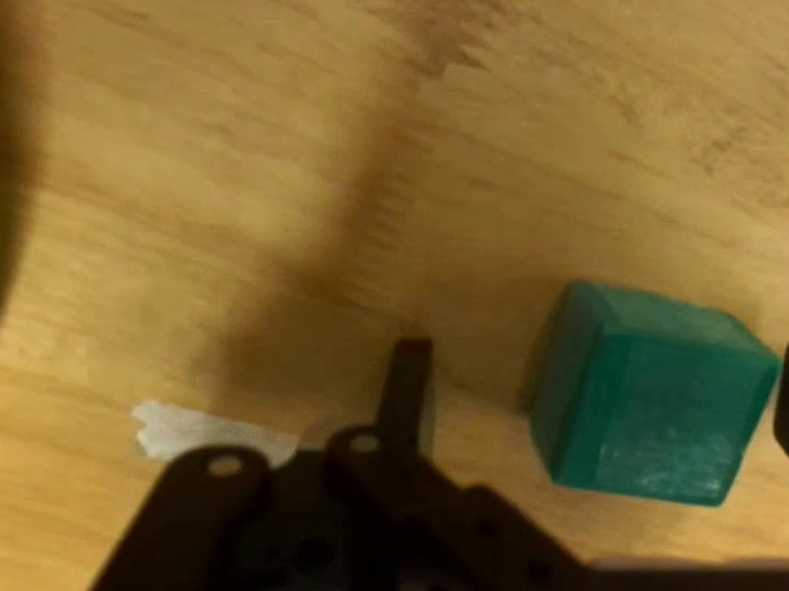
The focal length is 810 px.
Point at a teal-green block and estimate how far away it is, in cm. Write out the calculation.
Pixel: (659, 373)
Edges: (542, 372), (756, 426)
Span in the image = √((756 − 542)² + (426 − 372)²) = 221 px
Physical span ≈ 4.1 cm
Distance from the camera = focal length × physical span ÷ span in the image = 810 × 4.1 ÷ 221 = 15.0 cm
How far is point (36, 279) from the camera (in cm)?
14.6
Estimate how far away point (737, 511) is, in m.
0.19
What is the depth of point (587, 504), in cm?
18.1
